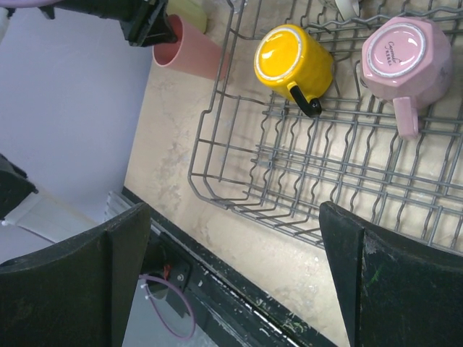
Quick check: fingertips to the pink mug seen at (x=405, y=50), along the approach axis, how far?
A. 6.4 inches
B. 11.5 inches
A

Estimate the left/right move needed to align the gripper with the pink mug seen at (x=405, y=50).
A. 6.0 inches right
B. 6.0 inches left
A

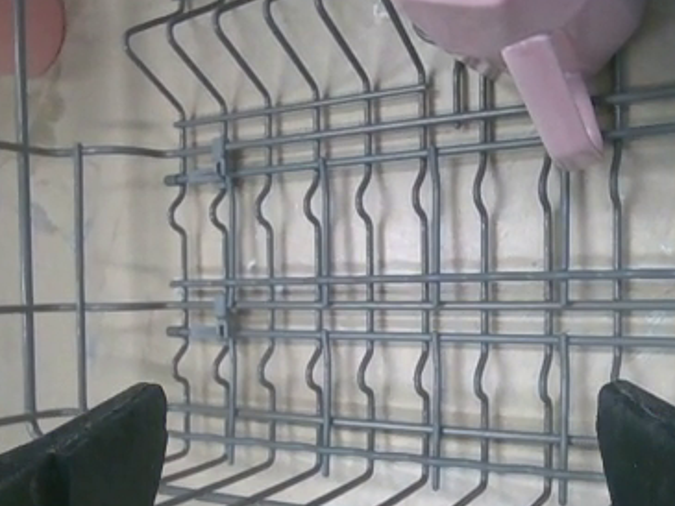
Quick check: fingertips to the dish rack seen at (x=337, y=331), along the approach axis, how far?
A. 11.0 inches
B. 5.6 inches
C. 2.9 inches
B

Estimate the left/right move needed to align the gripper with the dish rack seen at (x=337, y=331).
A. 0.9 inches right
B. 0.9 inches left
B

